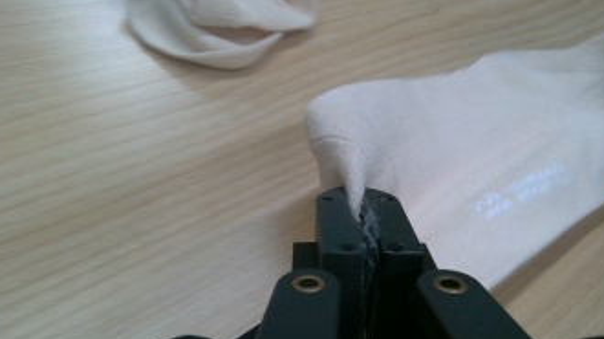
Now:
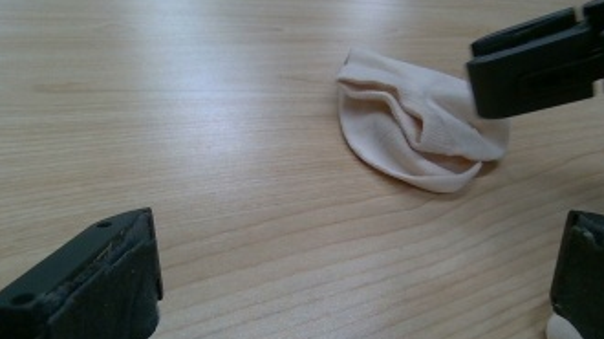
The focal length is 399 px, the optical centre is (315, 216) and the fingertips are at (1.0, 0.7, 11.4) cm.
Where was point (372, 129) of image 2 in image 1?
[156, 9]
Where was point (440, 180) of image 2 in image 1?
[223, 54]
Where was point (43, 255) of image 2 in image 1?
out of view
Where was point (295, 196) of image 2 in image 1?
[60, 90]
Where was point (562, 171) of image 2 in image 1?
[382, 36]
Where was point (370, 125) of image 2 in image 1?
[155, 5]
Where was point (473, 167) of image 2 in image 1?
[267, 38]
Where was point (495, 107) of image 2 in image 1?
out of view
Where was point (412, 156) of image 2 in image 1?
[194, 32]
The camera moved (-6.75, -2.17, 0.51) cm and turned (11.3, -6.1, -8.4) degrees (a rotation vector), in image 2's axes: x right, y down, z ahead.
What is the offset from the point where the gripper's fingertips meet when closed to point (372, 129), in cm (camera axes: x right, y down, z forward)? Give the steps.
Same point in image 1: (156, 9)
Lens distortion: small
Without the rotation = (156, 9) rotated by (-11.3, 6.1, 8.4) degrees = (236, 90)
Shift in x = 236 - 372 = -136 px
Pixels from centre = 236 - 315 = -79 px
Depth = (focal length × move right - pixels from centre × move ahead) / shift = (399 × (-6.75) - (-79) × 0.51) / (-136) = (-2693.25 - (-40.29)) / (-136) = -2652.96 / (-136) = 19.5 cm
Right of the camera = (x - centre x) × depth / focal length = (372 - 315) × 19.5 / 399 = 2.8 cm
Down from the camera = (y - centre y) × depth / focal length = (129 - 216) × 19.5 / 399 = -4.3 cm
Offset = (right, down, depth) - fingertips = (2.8, -4.3, 19.5) - (1.0, 0.7, 11.4) = (1.8, -5.0, 8.1) cm
Between the fingers? no
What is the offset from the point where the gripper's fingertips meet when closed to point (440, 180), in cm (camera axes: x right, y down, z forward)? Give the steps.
Same point in image 1: (223, 54)
Lens distortion: small
Without the rotation = (223, 54) rotated by (-11.3, 6.1, 8.4) degrees = (288, 134)
Shift in x = 288 - 440 = -152 px
Pixels from centre = 288 - 315 = -27 px
Depth = (focal length × move right - pixels from centre × move ahead) / shift = (399 × (-6.75) - (-27) × 0.51) / (-152) = (-2693.25 - (-13.77)) / (-152) = -2679.48 / (-152) = 17.6 cm
Right of the camera = (x - centre x) × depth / focal length = (440 - 315) × 17.6 / 399 = 5.5 cm
Down from the camera = (y - centre y) × depth / focal length = (180 - 216) × 17.6 / 399 = -1.6 cm
Offset = (right, down, depth) - fingertips = (5.5, -1.6, 17.6) - (1.0, 0.7, 11.4) = (4.5, -2.3, 6.2) cm
Between the fingers? no
